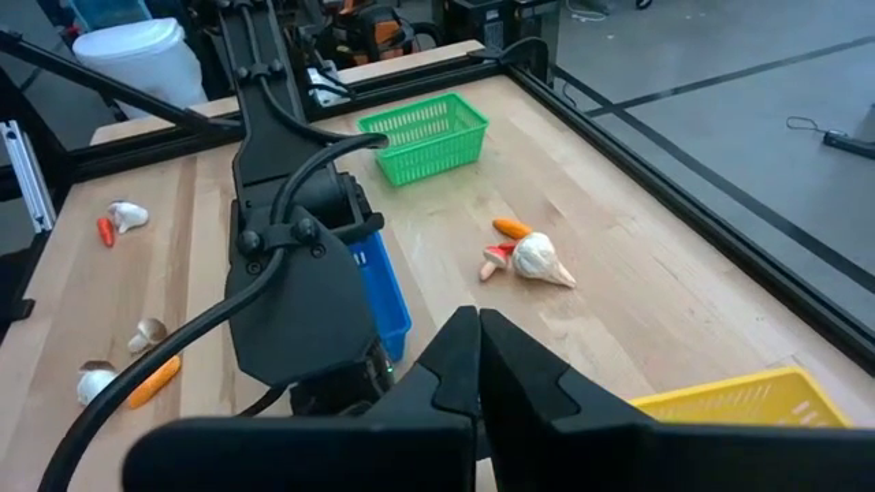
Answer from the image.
<question>In order to align with the garlic bulb @ (x=536, y=261), should the arm translate left or right? Tell me briefly.</question>
<answer>Right.</answer>
<question>What move in the plane normal to the approach direction makes the tool tip face the mushroom @ (x=144, y=335) head-on? Tell me briefly.</question>
<answer>29.1 centimetres to the left and 16.8 centimetres down.</answer>
<question>How far do the arm's fingertips sit from the blue basket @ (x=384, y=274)? Tell me briefly.</question>
<answer>approx 32.0 centimetres</answer>
<question>How deep is the garlic bulb @ (x=536, y=261) relative to the fingertips, in the gripper's pointing direction? Tell me briefly.</question>
<answer>29.8 centimetres more.</answer>
<question>How much more must the gripper move forward for its fingers to be level with the mushroom @ (x=144, y=335)? Tell me briefly.</question>
<answer>It's 26.7 centimetres.</answer>
